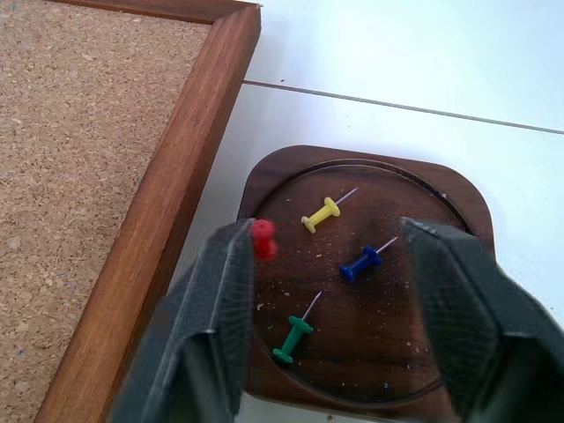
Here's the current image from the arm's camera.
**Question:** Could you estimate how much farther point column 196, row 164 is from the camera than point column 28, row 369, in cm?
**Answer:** 3.0 cm

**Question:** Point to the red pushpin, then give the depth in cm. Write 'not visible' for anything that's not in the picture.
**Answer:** column 263, row 239, 12.2 cm

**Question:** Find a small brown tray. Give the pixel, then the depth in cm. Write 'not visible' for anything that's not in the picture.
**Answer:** column 441, row 189, 14.2 cm

